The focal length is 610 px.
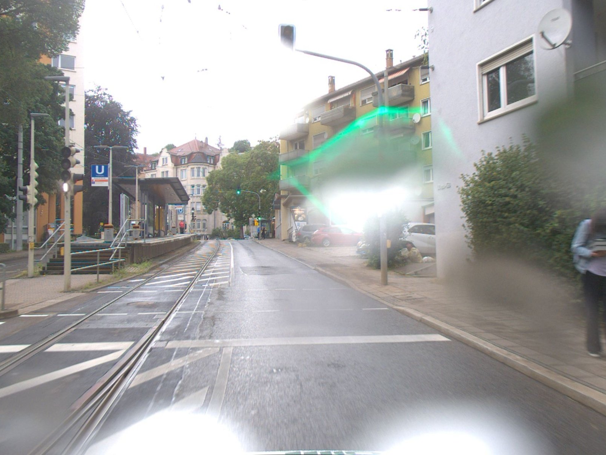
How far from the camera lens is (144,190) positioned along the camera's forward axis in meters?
38.7

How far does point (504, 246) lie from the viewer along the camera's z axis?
11765mm

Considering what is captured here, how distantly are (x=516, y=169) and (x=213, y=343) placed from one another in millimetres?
6304

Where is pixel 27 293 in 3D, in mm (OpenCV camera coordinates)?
(-6653, 1525, 14778)

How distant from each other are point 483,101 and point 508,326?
26.4ft

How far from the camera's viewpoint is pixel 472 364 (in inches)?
269

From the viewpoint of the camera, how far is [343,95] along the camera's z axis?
61.3m

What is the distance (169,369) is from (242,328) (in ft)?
8.71

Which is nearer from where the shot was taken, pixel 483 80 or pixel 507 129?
pixel 507 129

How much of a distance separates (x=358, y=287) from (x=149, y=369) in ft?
30.4

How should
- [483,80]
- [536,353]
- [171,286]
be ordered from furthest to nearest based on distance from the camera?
[171,286], [483,80], [536,353]

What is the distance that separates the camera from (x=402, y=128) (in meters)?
52.9

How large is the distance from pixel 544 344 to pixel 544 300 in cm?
351

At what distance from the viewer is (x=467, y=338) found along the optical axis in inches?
323

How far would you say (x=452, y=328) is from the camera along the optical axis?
344 inches

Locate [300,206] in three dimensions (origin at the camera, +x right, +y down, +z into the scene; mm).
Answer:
(-184, -1752, 54134)

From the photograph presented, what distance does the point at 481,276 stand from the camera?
13.0 m

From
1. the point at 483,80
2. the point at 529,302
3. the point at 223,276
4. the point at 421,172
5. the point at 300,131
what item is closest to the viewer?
the point at 529,302

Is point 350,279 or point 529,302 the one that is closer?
point 529,302

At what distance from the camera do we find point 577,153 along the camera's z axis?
907cm

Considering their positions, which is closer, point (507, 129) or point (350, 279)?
point (507, 129)

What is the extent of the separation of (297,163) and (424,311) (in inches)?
2317

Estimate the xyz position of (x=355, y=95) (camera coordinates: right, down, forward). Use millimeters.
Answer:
(5130, -12445, 60364)
